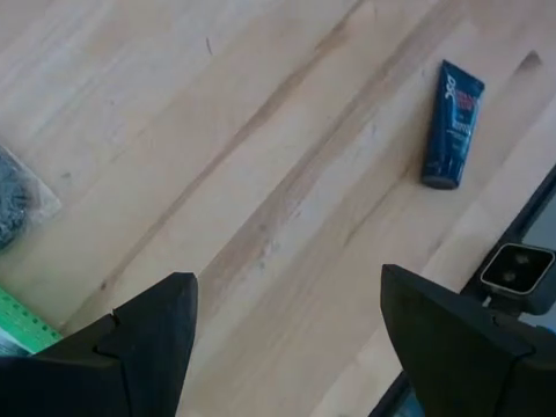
Tell me which of the spot at pixel x=224, y=221 and the spot at pixel x=498, y=99 is more distant from the lens.
Answer:
The spot at pixel x=498, y=99.
Which is closest to the camera between the spot at pixel x=78, y=37 and the spot at pixel x=402, y=83?
Answer:
The spot at pixel x=78, y=37.
Find the distance between the spot at pixel x=329, y=43 and the camera. (Unit: mm)
Answer:
287 mm.
